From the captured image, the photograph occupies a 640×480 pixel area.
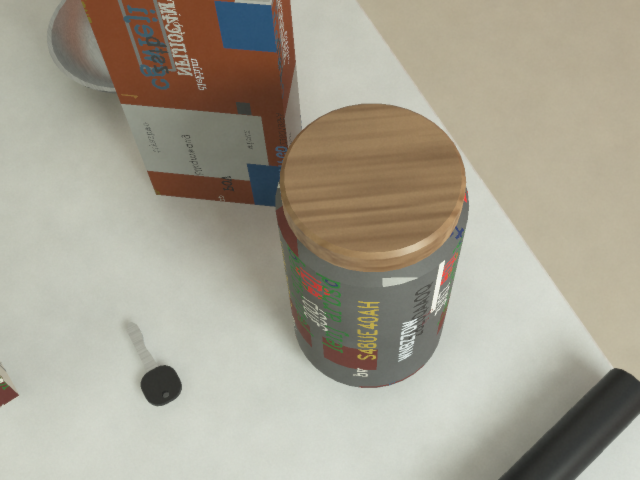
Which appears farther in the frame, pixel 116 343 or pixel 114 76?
pixel 116 343

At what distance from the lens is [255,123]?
438mm

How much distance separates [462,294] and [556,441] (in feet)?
0.33

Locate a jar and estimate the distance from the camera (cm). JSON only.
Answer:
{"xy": [371, 240], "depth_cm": 32.8}

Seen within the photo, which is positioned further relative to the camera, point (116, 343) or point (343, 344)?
point (116, 343)

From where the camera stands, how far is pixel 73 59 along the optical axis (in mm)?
558

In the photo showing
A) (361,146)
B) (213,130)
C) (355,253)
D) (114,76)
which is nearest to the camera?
(355,253)

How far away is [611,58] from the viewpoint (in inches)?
63.32

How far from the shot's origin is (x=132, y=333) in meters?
0.47

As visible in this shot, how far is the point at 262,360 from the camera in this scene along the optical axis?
463 millimetres

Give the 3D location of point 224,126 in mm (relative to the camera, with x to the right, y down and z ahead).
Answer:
(-50, -60, 444)

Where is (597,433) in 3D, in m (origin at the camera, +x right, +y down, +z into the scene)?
(0.136, 0.095, 0.412)

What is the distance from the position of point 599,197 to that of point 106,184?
1.12 meters

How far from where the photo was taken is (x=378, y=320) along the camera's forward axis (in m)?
0.37

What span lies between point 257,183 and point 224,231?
0.04 m

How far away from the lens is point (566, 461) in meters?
0.41

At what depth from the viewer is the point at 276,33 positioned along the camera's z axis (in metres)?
0.38

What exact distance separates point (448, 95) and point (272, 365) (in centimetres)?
119.9
